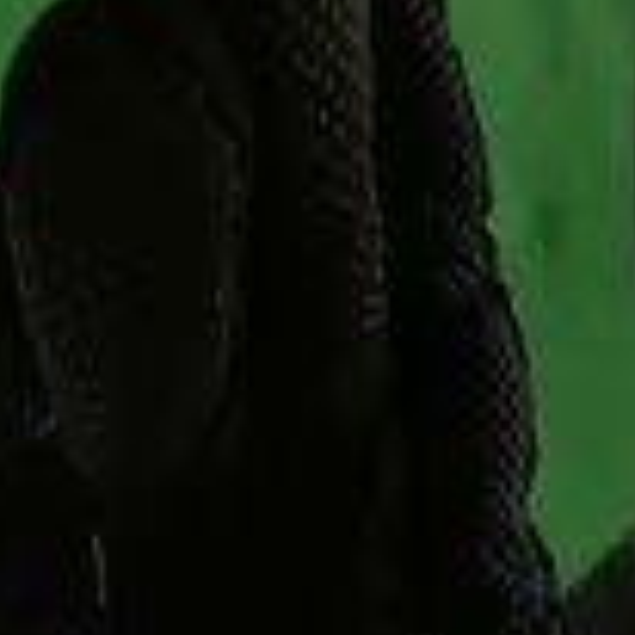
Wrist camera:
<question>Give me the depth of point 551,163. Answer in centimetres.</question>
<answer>149cm.</answer>
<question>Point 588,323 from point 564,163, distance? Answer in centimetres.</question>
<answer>20cm.</answer>
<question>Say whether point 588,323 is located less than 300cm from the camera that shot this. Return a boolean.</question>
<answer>True</answer>
